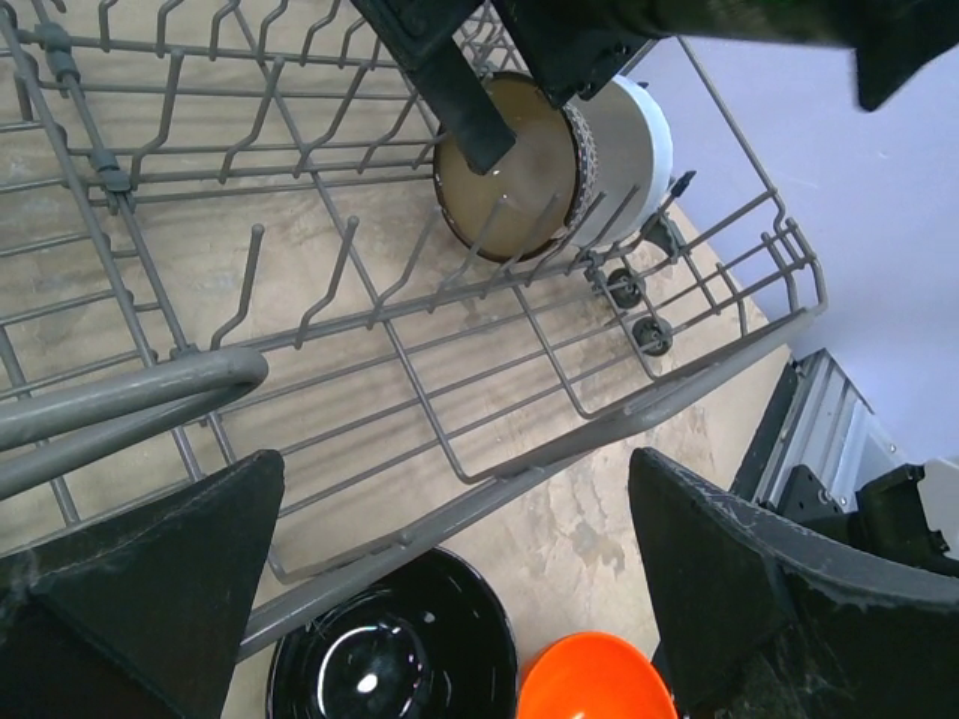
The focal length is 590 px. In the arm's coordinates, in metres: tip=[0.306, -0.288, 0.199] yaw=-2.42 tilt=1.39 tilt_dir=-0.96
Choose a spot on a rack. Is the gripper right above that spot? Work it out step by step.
Rack: pixel (225, 217)
Going straight down, the gripper lands at: (283, 575)
Error right in the image ≈ -0.068 m
Error up in the image ≈ 0.197 m
Image right, in the arm's axes = (cos(yaw), sin(yaw)) = (cos(-2.42), sin(-2.42)) = (-0.751, -0.661)
Image up, in the arm's axes = (-sin(yaw), cos(yaw)) = (0.661, -0.751)
Move = error right × image right + error up × image up = -0.068 × (-0.751, -0.661) + 0.197 × (0.661, -0.751) = (0.181, -0.103) m
New position = tip + move = (0.306, -0.288) + (0.181, -0.103) = (0.487, -0.391) m
Distance to move = √(0.181² + (-0.103)²) = 0.208 m
Lined up (within 0.02 m)? 0.208 ≥ 0.02, so no
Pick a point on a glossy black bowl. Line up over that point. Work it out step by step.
Glossy black bowl: pixel (421, 647)
Going straight down, the gripper lands at: (283, 575)
Error right in the image ≈ 0.072 m
Error up in the image ≈ -0.029 m
Image right, in the arm's axes = (cos(yaw), sin(yaw)) = (cos(-2.42), sin(-2.42)) = (-0.751, -0.661)
Image up, in the arm's axes = (-sin(yaw), cos(yaw)) = (0.661, -0.751)
Move = error right × image right + error up × image up = 0.072 × (-0.751, -0.661) + (-0.029) × (0.661, -0.751) = (-0.073, -0.026) m
New position = tip + move = (0.306, -0.288) + (-0.073, -0.026) = (0.233, -0.314) m
Distance to move = √((-0.073)² + (-0.026)²) = 0.077 m
Lined up already (within 0.02 m)? 0.077 ≥ 0.02, so no
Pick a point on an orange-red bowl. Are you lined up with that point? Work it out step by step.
Orange-red bowl: pixel (591, 674)
Going straight down, the gripper lands at: (283, 575)
Error right in the image ≈ 0.166 m
Error up in the image ≈ -0.040 m
Image right, in the arm's axes = (cos(yaw), sin(yaw)) = (cos(-2.42), sin(-2.42)) = (-0.751, -0.661)
Image up, in the arm's axes = (-sin(yaw), cos(yaw)) = (0.661, -0.751)
Move = error right × image right + error up × image up = 0.166 × (-0.751, -0.661) + (-0.040) × (0.661, -0.751) = (-0.151, -0.080) m
New position = tip + move = (0.306, -0.288) + (-0.151, -0.080) = (0.155, -0.368) m
Distance to move = √((-0.151)² + (-0.080)²) = 0.171 m
Lined up (within 0.02 m)? 0.171 ≥ 0.02, so no
